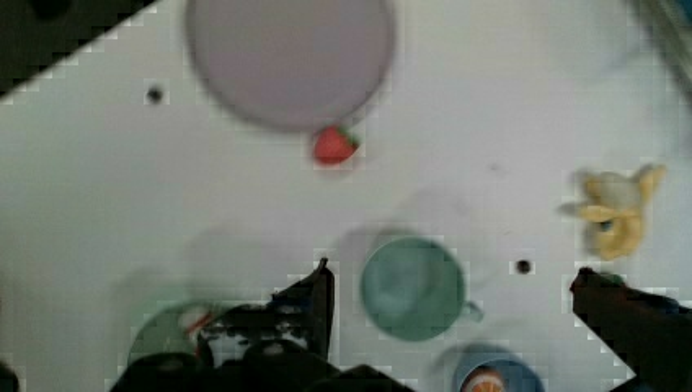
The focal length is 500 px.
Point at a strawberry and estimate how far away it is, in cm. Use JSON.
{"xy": [337, 144], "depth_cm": 59.9}
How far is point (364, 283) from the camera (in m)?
0.60
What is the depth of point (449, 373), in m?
0.61
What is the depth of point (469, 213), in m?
0.61
